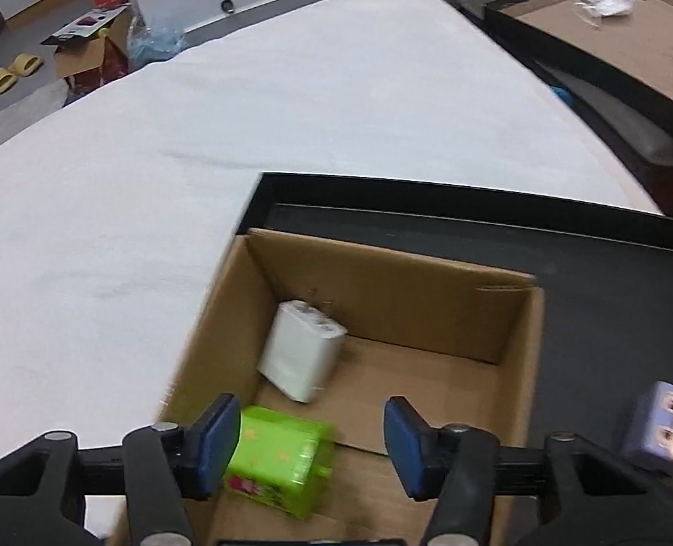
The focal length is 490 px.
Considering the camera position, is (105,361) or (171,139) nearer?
(105,361)

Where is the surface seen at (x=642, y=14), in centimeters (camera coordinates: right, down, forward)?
(46.2, -38.9, 55.0)

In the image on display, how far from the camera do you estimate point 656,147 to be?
0.394 metres

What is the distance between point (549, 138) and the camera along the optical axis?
38.6 centimetres

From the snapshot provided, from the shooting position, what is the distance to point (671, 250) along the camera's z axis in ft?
0.993

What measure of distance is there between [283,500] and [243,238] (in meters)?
0.134

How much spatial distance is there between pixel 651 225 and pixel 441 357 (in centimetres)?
18.2

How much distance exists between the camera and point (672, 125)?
384 mm

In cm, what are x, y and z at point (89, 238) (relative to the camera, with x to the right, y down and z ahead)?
(-22.3, -3.2, 40.3)

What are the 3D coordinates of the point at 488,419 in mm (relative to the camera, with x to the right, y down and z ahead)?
(87, 82, 260)

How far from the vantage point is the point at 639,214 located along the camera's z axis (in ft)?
0.950

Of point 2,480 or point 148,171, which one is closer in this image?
point 2,480

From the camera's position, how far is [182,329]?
1.105 ft

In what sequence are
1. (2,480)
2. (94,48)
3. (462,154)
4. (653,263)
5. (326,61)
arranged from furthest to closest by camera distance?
(94,48) > (326,61) > (462,154) > (653,263) > (2,480)

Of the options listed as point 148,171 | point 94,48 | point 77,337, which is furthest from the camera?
point 94,48

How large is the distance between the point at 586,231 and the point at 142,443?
32.3 cm

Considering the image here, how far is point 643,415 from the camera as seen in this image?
23.3 centimetres

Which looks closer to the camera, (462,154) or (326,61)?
(462,154)

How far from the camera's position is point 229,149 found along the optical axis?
0.434 meters

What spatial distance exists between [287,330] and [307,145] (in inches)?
8.28

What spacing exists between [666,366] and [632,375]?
1.12 inches

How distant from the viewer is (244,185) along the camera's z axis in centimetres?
40.6

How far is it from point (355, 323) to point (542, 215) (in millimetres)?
153
